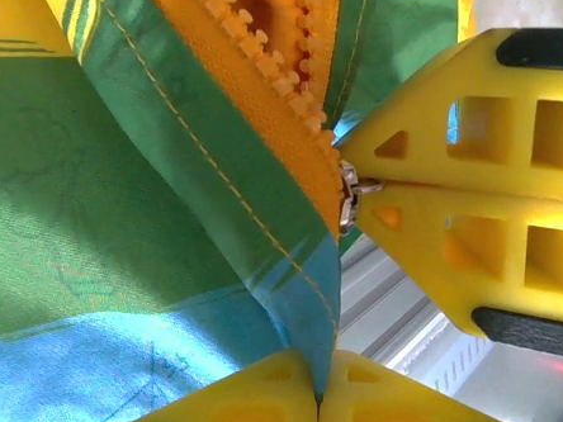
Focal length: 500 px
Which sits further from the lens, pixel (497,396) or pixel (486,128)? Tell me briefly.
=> Of the pair pixel (486,128) and pixel (497,396), the one farther out is pixel (497,396).
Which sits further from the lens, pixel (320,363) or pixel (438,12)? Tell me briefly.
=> Of the pair pixel (438,12) and pixel (320,363), the one farther out is pixel (438,12).
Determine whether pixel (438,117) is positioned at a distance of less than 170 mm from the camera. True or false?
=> True
